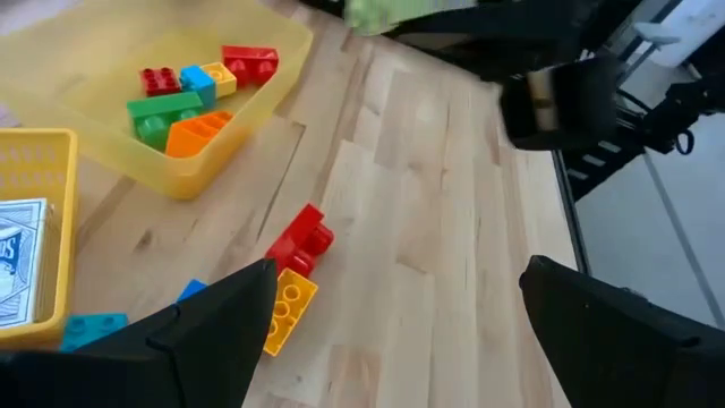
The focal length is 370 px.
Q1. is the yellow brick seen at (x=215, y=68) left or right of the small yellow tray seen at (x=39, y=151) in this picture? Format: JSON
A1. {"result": "right"}

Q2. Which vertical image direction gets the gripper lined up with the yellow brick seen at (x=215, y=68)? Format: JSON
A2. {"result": "up"}

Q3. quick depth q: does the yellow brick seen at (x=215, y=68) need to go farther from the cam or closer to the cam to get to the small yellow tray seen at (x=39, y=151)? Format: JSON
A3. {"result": "closer"}

